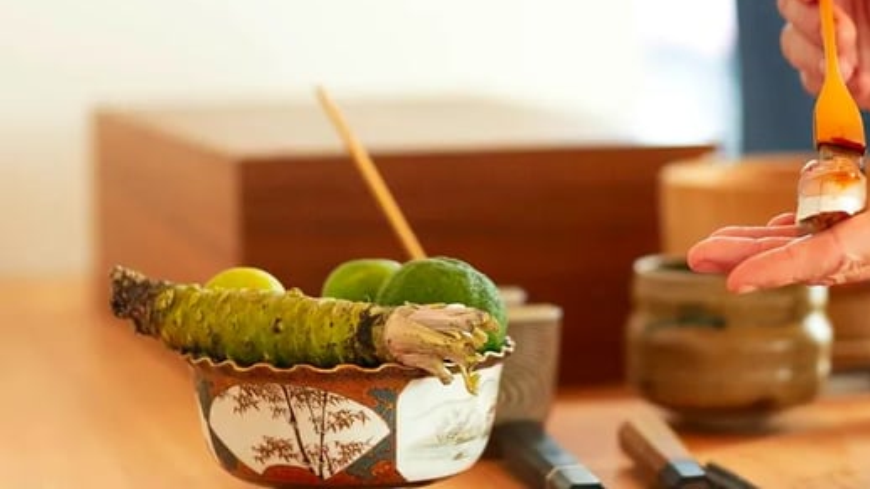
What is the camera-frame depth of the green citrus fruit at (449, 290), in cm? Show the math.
Opposite edges: (384, 283), (506, 336)
Physical span across the view ≈ 6.6 cm
Span in the image = √((506 - 384)² + (336 - 283)²) = 133 px
Focal length ≈ 3180 px
Distance from the camera = focal length · physical span / span in the image = 3180 · 6.6 / 133 = 157.8 cm
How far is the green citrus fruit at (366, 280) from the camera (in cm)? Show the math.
Opposite edges: (321, 295), (401, 264)
Physical span across the view ≈ 4.5 cm
Span in the image = √((401 - 321)² + (295 - 264)²) = 86 px
Distance from the camera = focal length · physical span / span in the image = 3180 · 4.5 / 86 = 166.4 cm
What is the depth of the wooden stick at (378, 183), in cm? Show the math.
Opposite edges: (319, 86), (419, 258)
Physical span across the view ≈ 11.2 cm
Span in the image = √((419 - 319)² + (258 - 86)²) = 199 px
Distance from the camera = focal length · physical span / span in the image = 3180 · 11.2 / 199 = 179.0 cm
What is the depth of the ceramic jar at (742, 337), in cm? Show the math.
Opposite edges: (624, 337), (833, 337)
Physical span across the view ≈ 12.2 cm
Span in the image = 833 - 624 = 209 px
Distance from the camera = focal length · physical span / span in the image = 3180 · 12.2 / 209 = 185.6 cm
